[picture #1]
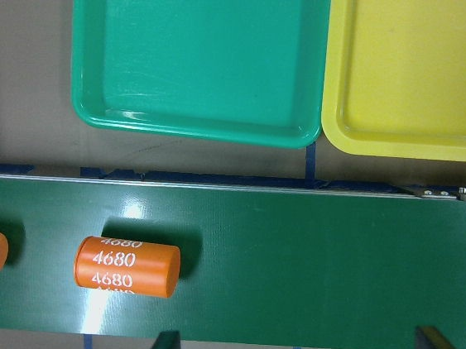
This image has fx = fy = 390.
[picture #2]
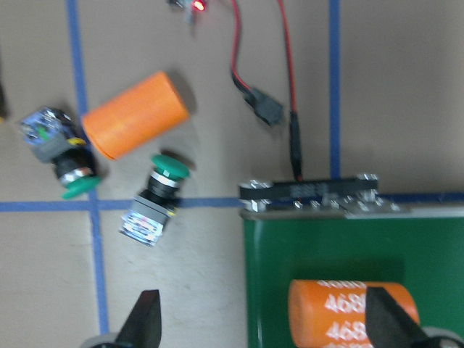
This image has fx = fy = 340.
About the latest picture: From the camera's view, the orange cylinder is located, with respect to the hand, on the left.
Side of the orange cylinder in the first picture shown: left.
